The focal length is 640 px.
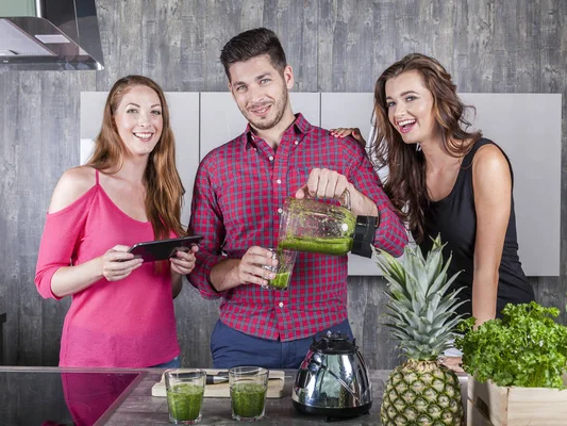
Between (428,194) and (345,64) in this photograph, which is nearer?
(428,194)

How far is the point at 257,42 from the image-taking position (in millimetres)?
2032

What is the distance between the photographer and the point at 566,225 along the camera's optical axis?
3.69 metres

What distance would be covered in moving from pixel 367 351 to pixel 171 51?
80.4 inches

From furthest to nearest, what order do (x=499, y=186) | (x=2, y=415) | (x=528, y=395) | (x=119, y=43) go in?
(x=119, y=43) > (x=499, y=186) > (x=2, y=415) > (x=528, y=395)

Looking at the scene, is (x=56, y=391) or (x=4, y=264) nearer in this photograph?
(x=56, y=391)

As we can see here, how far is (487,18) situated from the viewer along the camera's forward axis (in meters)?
3.67

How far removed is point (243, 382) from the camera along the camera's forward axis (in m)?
1.30

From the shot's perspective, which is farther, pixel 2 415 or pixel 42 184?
pixel 42 184

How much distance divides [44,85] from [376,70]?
1.90 meters

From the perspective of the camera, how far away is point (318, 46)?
143 inches

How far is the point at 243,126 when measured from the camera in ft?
11.3

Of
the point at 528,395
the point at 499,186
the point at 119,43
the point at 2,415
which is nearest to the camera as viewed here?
the point at 528,395

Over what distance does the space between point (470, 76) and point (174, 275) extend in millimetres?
2312

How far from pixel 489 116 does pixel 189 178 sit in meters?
1.67

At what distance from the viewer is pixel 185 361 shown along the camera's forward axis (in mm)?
3598

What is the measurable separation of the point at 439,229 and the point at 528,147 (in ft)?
5.63

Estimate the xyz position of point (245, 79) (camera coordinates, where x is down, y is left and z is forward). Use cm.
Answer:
(-43, 12, 203)

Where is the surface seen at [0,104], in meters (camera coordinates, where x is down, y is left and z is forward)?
(-0.62, 1.63, 3.65)

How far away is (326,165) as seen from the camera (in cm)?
210

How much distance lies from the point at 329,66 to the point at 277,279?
220 cm

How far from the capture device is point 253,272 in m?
1.76

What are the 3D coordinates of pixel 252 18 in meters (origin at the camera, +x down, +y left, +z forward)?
(-1.11, 0.18, 3.63)
